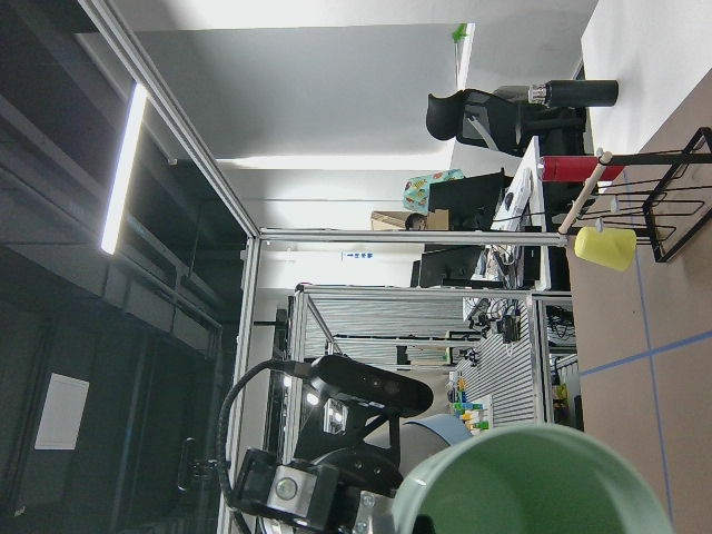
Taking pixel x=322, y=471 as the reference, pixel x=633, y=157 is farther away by 528 mm.
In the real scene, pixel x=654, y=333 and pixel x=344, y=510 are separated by 924 mm, point to point.
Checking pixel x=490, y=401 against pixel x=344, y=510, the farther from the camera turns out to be pixel x=490, y=401.
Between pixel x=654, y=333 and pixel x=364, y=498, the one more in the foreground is pixel x=364, y=498.
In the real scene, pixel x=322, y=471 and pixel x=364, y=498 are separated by 25 mm, point to point.
